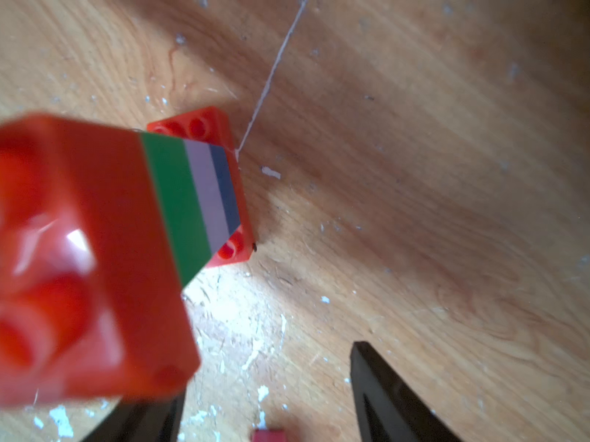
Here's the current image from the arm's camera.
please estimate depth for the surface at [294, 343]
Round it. 14 centimeters.
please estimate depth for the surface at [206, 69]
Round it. 11 centimeters.
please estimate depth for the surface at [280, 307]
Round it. 14 centimeters.
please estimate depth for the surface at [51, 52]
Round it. 11 centimeters.
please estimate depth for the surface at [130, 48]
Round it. 11 centimeters.
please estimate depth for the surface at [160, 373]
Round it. 4 centimeters.
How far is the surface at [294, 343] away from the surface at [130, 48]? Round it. 17 centimeters.
